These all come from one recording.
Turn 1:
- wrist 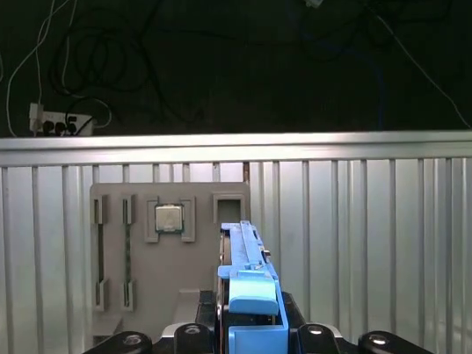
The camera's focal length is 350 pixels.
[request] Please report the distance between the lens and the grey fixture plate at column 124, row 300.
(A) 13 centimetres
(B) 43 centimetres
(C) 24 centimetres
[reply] B
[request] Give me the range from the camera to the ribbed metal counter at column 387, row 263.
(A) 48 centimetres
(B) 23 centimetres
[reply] A
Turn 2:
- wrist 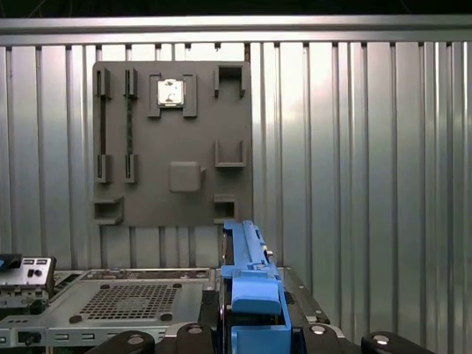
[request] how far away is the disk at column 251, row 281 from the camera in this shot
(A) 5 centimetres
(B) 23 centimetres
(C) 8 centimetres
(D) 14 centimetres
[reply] D
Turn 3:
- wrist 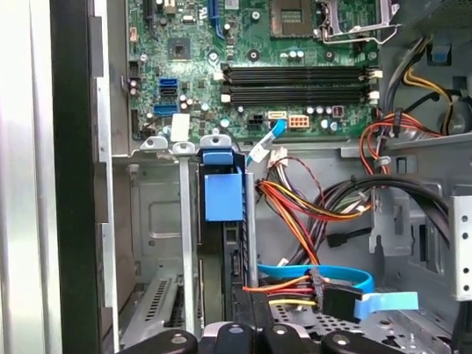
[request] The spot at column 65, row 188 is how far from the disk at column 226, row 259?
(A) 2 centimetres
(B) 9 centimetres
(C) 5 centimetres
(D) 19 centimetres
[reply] B
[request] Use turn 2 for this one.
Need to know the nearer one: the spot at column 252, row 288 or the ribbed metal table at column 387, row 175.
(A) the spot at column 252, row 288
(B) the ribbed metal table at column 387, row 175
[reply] A
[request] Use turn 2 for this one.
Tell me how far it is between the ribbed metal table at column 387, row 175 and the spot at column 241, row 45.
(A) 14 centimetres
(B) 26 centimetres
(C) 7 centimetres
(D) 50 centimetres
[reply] B
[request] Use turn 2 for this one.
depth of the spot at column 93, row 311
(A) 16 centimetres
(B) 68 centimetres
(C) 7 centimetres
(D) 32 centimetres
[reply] D
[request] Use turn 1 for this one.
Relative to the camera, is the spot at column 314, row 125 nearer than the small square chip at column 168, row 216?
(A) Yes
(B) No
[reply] B
